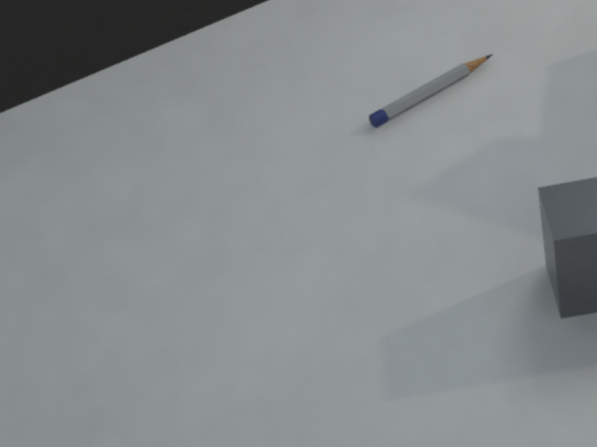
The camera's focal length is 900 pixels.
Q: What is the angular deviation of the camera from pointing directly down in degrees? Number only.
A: 48
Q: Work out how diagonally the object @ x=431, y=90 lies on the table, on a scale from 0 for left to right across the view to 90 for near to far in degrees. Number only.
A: 29
